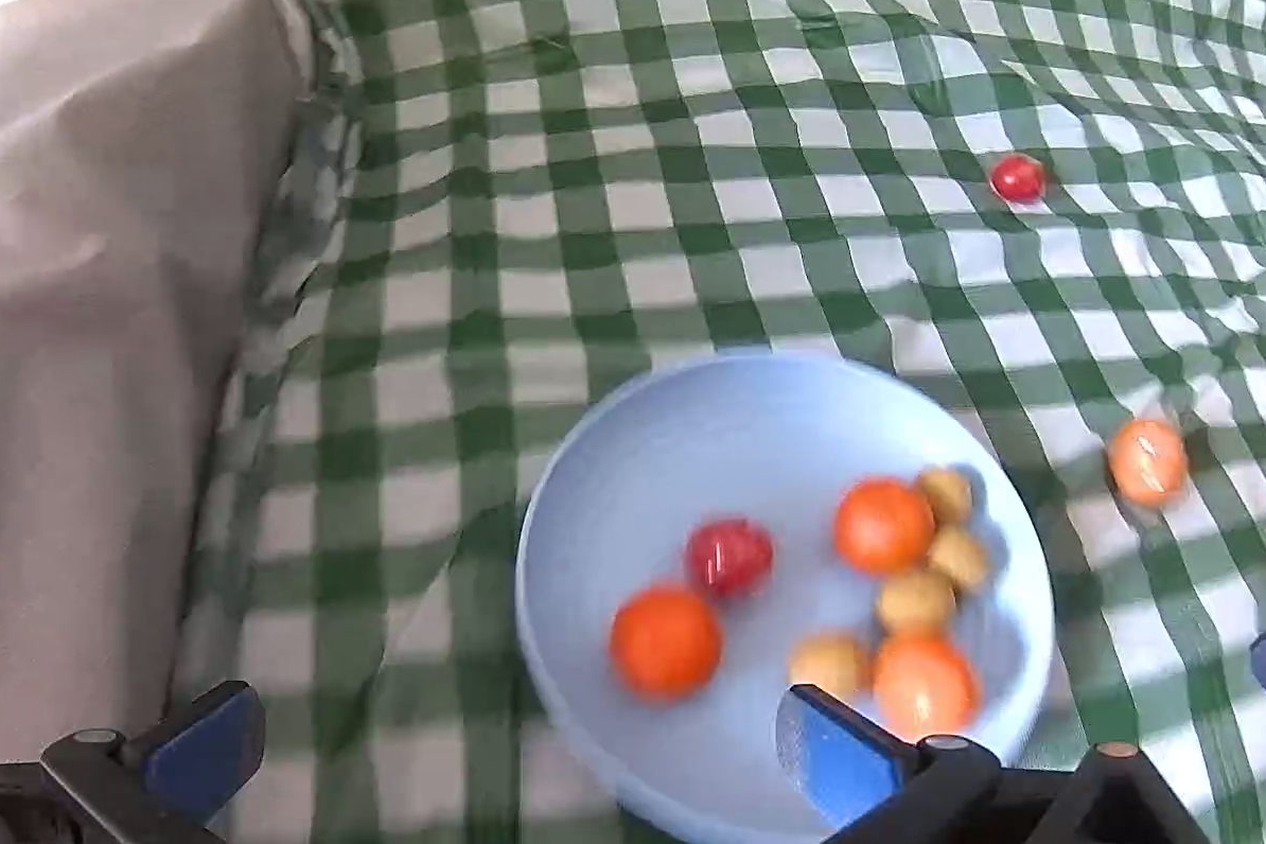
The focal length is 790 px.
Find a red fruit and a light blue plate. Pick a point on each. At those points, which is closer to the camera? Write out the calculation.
Red fruit: at (727, 555), depth ≈ 26.4 cm
Light blue plate: at (762, 436), depth ≈ 30.9 cm
Comparison: 26.4 < 30.9
Closer to the camera: red fruit
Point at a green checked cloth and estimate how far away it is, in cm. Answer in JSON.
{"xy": [668, 76], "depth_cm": 44.5}
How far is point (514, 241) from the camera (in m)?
0.39
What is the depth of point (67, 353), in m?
0.22
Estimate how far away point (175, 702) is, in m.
0.26
